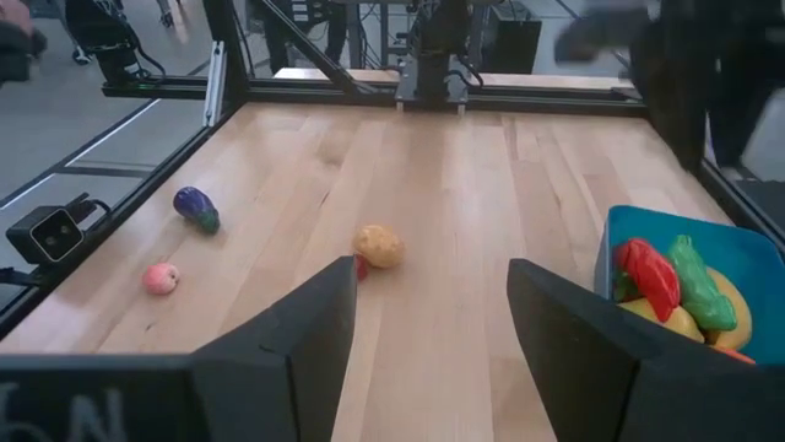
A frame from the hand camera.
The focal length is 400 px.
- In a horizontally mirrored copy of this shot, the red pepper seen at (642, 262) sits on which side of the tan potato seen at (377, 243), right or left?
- Left
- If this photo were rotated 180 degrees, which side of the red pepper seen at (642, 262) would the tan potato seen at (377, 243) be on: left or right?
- Right
